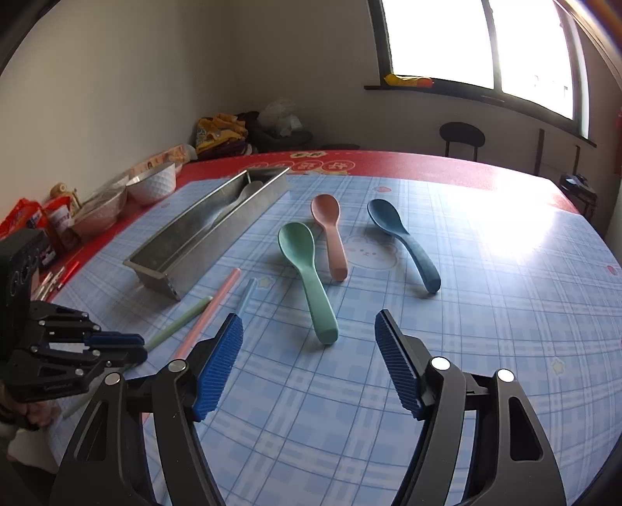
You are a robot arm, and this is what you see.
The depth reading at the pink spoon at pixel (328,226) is 26.1 centimeters.
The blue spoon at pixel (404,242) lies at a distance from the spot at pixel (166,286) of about 24.0 centimeters.
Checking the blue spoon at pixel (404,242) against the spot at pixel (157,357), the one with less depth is the spot at pixel (157,357).
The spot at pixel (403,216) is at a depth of 29.1 centimeters.
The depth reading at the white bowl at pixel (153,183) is 46.6 centimeters.
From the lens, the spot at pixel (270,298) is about 21.2 centimeters away.
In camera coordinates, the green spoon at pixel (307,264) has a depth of 22.1 centimeters.
